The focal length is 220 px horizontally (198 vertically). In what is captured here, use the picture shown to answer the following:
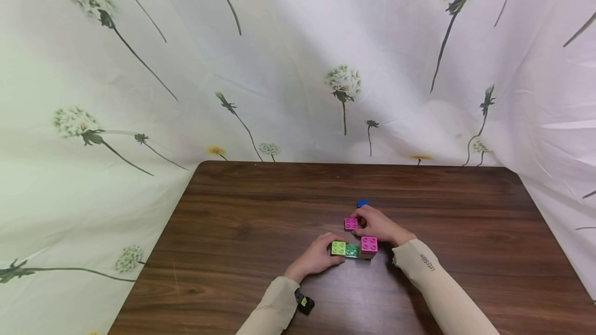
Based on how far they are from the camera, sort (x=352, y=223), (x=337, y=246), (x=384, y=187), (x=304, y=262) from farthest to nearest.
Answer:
(x=384, y=187) > (x=352, y=223) > (x=337, y=246) > (x=304, y=262)

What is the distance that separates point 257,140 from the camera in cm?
64.6

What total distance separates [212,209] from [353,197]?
0.407 metres

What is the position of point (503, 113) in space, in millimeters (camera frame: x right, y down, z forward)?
(426, -132, 489)

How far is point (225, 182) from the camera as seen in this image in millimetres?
712

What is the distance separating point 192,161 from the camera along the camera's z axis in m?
0.706

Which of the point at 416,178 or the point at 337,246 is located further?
the point at 416,178

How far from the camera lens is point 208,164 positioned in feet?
2.510

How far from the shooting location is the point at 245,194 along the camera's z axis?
26.57 inches

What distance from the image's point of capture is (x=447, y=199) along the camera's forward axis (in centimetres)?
61.2

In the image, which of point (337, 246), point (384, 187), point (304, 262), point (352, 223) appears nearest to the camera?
point (304, 262)

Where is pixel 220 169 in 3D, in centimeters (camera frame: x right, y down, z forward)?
(-29.6, 0.7, 74.6)

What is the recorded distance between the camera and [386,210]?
0.604 metres

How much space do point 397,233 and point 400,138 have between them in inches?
9.53

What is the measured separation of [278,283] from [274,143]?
15.78 inches

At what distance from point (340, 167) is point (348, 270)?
1.052ft

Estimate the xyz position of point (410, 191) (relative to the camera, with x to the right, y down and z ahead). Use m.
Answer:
(0.288, 0.075, 0.637)

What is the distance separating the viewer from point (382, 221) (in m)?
0.497

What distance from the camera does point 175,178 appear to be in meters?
0.652

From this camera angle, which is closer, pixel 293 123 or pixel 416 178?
pixel 293 123

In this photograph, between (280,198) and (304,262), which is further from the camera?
(280,198)

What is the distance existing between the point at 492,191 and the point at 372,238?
414mm

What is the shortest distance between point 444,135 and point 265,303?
58.4cm
